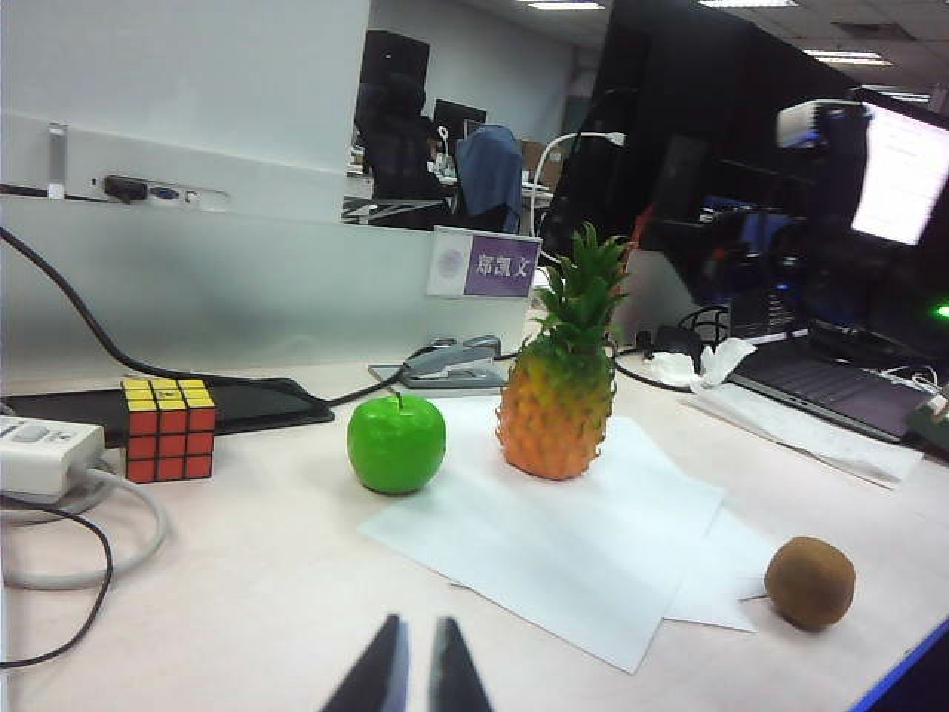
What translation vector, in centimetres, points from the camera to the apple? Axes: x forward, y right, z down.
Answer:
(50.6, -6.8, 5.7)
